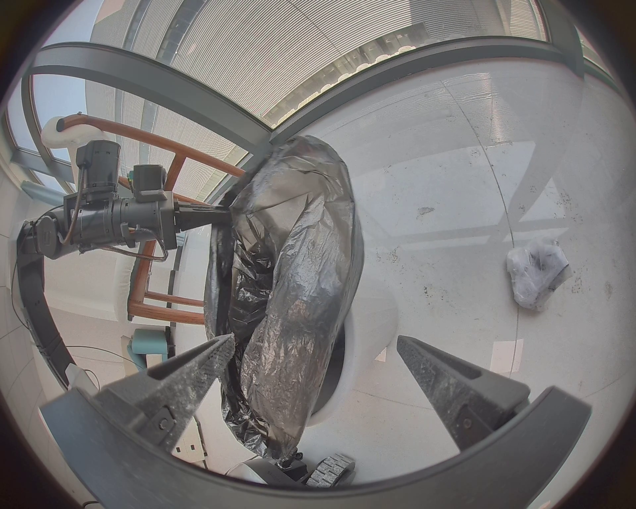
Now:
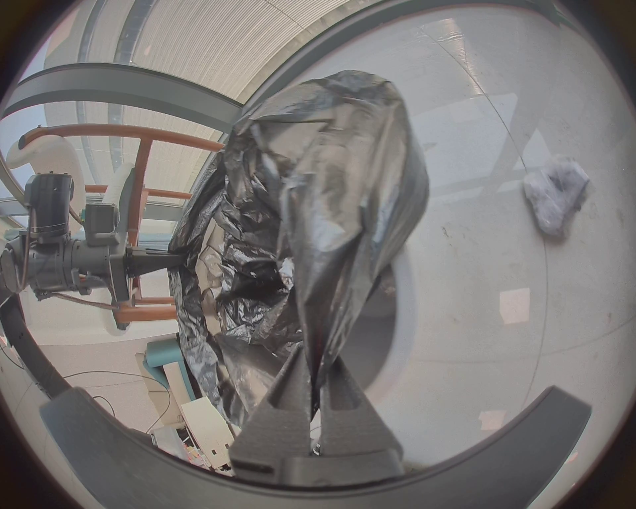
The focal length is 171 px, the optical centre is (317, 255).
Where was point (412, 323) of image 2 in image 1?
[384, 366]
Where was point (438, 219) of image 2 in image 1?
[421, 279]
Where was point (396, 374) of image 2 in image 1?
[363, 407]
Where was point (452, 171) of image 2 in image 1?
[442, 237]
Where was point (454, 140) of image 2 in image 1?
[450, 207]
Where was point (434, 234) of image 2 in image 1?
[415, 292]
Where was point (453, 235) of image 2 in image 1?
[432, 295]
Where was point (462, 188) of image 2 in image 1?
[448, 254]
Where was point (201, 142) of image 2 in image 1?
[227, 167]
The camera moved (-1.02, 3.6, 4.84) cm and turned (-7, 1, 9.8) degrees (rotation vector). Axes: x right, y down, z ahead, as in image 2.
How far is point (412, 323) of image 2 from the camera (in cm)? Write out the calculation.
In image 1: (384, 366)
Lens distortion: too large to triangulate
Depth ≈ 27.6 cm
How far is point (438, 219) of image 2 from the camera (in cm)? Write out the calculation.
In image 1: (421, 279)
Lens distortion: too large to triangulate
Depth ≈ 25.0 cm
